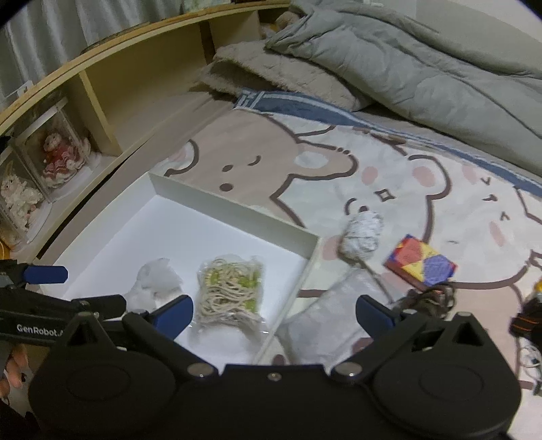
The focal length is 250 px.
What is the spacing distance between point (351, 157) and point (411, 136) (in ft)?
0.674

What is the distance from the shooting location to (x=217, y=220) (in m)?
0.383

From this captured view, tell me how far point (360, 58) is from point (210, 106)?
1.483 ft

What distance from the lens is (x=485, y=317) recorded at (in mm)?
235

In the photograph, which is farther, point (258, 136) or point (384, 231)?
point (258, 136)

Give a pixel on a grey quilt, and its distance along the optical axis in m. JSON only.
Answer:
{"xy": [423, 68], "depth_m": 0.500}

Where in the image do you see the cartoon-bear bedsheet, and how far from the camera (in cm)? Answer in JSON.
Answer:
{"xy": [305, 169], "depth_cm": 45.3}

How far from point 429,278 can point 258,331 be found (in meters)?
0.220

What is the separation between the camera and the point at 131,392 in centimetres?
4.2

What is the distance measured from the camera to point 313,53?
0.509m

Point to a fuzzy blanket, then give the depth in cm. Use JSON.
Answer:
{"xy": [271, 78], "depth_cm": 55.7}

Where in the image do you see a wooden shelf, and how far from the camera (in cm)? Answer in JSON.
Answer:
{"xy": [118, 94], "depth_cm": 62.6}

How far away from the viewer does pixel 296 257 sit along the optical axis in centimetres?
33.8

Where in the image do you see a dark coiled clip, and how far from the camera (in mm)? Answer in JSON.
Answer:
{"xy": [430, 299], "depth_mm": 226}

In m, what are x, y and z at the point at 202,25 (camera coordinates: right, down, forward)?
(-0.315, -0.901, 0.764)

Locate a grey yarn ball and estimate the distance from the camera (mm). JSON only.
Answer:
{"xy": [362, 233], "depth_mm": 310}

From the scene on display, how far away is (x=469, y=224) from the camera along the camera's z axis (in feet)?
1.066

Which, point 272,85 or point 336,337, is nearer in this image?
point 336,337

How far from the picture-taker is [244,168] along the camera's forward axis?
1.518ft

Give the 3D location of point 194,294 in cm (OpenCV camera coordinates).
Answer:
(-10.3, 7.3, 30.3)

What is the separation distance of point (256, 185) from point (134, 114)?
62.4 centimetres

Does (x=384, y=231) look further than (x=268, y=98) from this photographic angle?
No

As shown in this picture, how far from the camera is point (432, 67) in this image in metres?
0.504
